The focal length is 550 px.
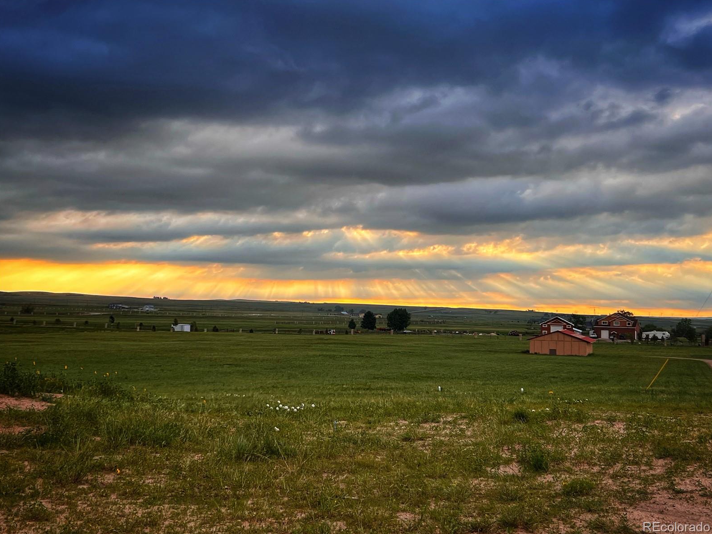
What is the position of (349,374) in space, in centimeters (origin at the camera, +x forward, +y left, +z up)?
(4396, 50, -867)

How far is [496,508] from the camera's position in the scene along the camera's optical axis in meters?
8.92

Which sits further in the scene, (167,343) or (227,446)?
(167,343)

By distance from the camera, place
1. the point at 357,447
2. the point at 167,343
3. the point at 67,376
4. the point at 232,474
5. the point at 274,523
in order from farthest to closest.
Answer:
the point at 167,343 → the point at 67,376 → the point at 357,447 → the point at 232,474 → the point at 274,523

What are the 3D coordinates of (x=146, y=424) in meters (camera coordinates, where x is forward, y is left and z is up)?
(13.44, 5.13, -3.87)

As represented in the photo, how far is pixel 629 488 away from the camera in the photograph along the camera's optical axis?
9959mm

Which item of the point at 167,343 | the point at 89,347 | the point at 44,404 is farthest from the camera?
the point at 167,343

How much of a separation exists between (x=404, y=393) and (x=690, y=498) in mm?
18614

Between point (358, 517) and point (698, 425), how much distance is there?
37.8 ft

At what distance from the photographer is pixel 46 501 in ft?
29.9

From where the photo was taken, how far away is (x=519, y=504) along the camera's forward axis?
9.06m

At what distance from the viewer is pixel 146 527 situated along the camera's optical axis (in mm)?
8079

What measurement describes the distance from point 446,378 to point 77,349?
142 feet

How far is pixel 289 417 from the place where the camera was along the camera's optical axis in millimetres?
16359

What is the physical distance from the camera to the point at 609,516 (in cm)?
866

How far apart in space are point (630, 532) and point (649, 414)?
10.4m

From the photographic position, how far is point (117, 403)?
54.8 ft

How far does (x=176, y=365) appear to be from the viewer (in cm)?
4961

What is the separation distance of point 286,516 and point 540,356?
233 ft

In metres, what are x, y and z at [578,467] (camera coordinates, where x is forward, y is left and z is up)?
(11.38, -4.61, -4.17)

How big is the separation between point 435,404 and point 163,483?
1088cm

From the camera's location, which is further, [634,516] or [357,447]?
[357,447]

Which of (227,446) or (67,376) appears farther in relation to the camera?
(67,376)
